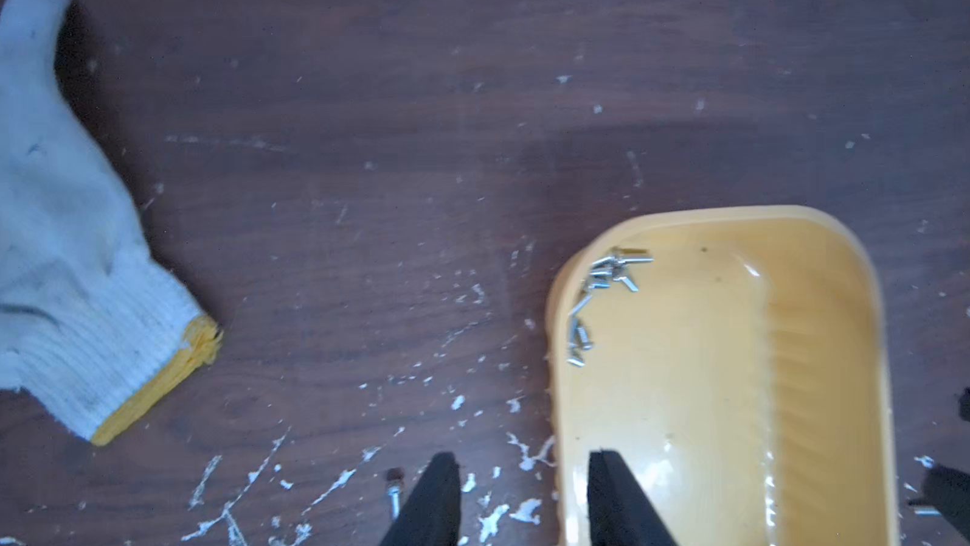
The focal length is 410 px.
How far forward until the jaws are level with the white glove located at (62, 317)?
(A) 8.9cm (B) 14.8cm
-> A
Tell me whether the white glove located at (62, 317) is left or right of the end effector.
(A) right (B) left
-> B
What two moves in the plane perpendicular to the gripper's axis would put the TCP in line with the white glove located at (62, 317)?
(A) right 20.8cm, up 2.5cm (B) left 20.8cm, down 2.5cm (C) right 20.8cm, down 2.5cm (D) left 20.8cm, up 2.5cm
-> B
